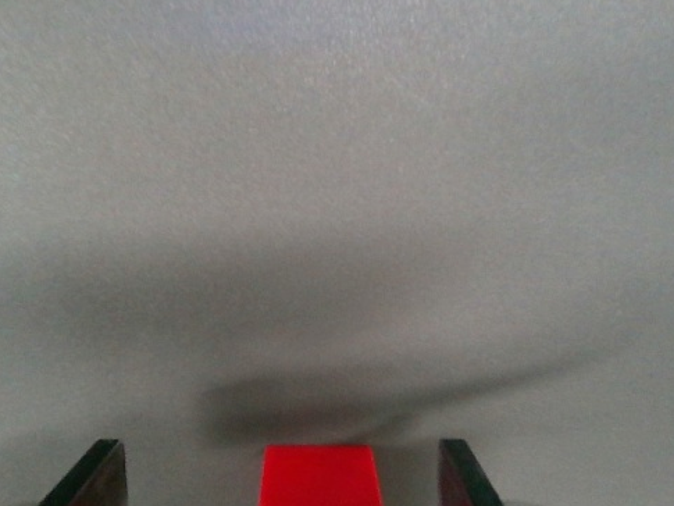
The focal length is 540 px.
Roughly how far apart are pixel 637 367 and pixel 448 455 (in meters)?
0.079

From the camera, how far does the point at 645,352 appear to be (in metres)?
0.174

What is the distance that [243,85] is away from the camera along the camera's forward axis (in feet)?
0.480

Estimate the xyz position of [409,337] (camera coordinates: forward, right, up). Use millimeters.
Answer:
(166, 22, -26)

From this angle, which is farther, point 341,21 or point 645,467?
point 645,467

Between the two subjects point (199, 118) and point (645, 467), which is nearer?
point (199, 118)

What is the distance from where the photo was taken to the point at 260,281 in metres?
0.159

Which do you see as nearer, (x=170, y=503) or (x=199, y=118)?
(x=199, y=118)

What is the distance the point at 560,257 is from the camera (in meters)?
0.165

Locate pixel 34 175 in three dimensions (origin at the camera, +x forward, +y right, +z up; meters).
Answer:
(0.147, -0.085, 0.022)

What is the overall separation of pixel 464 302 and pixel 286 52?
0.089 meters

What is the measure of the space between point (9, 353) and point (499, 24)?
0.561 ft

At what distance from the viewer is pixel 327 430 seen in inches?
6.74

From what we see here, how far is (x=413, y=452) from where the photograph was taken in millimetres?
175

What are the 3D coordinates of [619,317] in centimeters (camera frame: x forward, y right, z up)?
(17.0, 8.7, -2.0)

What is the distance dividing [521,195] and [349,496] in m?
0.099

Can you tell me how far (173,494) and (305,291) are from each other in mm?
82

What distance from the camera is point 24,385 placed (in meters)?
0.160

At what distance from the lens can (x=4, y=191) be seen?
14.7 cm

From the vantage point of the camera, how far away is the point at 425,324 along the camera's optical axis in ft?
0.544

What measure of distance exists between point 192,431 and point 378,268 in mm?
79
